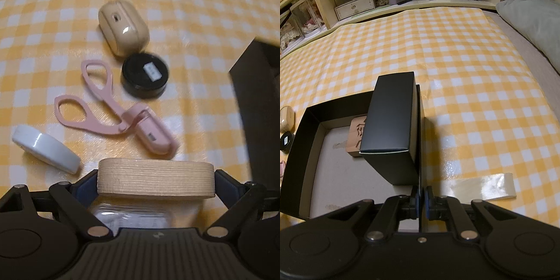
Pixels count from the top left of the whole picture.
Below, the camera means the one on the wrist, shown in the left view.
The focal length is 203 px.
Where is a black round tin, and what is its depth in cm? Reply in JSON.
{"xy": [145, 77], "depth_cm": 19.7}
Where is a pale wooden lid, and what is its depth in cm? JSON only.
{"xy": [155, 178], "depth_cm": 12.4}
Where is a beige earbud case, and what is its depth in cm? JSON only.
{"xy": [123, 32], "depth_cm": 18.8}
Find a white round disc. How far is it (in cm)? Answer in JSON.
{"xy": [46, 149], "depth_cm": 12.3}
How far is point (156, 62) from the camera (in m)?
0.206
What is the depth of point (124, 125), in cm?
17.5
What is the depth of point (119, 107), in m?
0.182
